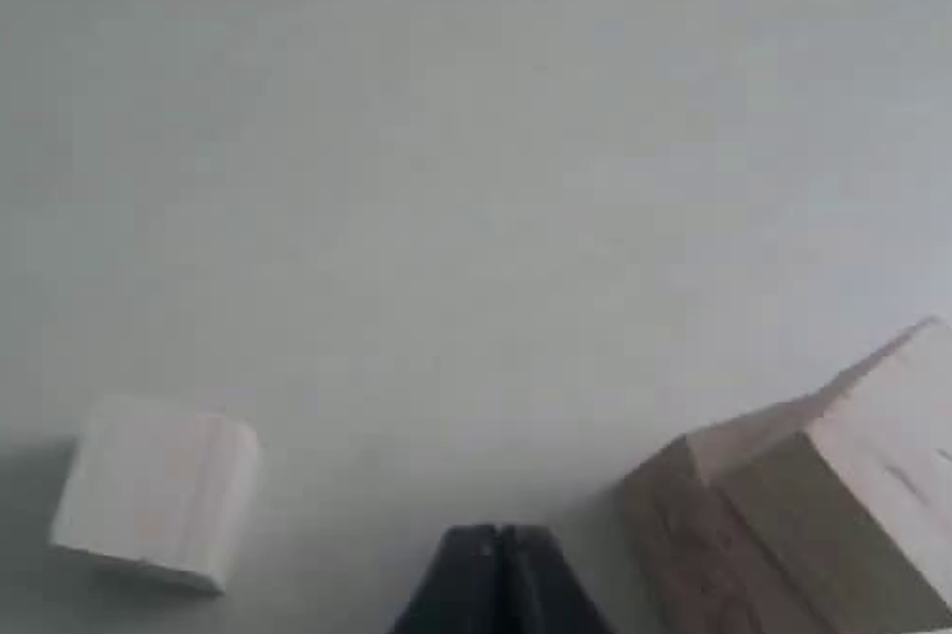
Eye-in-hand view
<question>Pushing the smallest cube at (x=159, y=491) in a straight line until it touches the tan cube at (x=870, y=506): which way does the smallest cube at (x=159, y=491) travel in the camera's view, right or left?
(A) right (B) left</question>
<answer>A</answer>
<question>Which side of the frame, left or right, holds the smallest cube at (x=159, y=491)?
(A) right (B) left</question>
<answer>B</answer>
